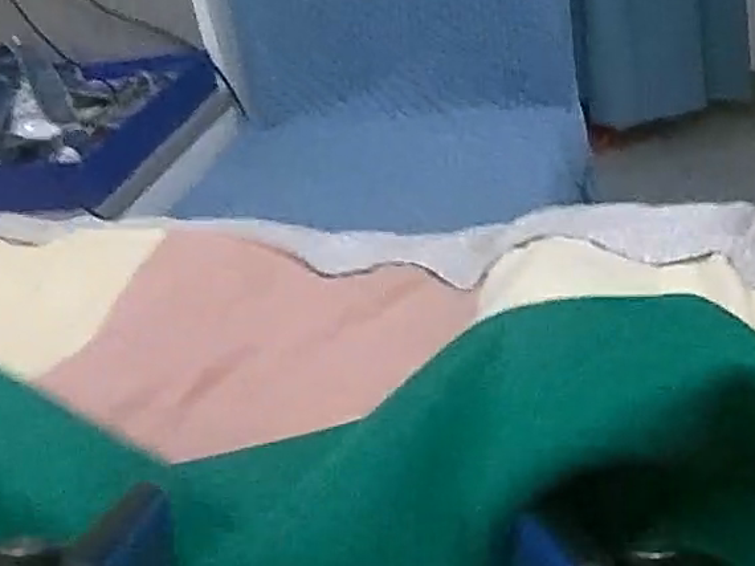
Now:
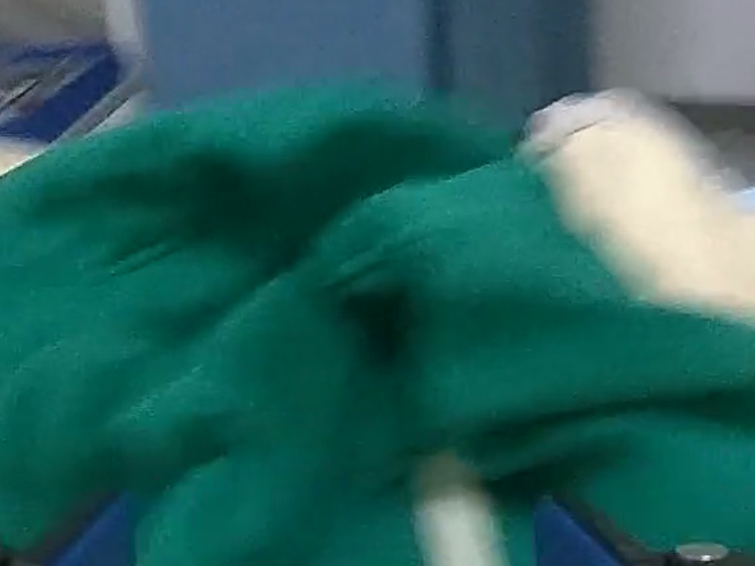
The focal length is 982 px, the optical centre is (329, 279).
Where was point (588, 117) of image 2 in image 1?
out of view
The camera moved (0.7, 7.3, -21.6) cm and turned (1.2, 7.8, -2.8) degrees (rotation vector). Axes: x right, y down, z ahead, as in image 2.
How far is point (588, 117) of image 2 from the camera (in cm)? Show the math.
Same point in image 1: out of view, so can't triangulate
Depth ≈ 54.7 cm
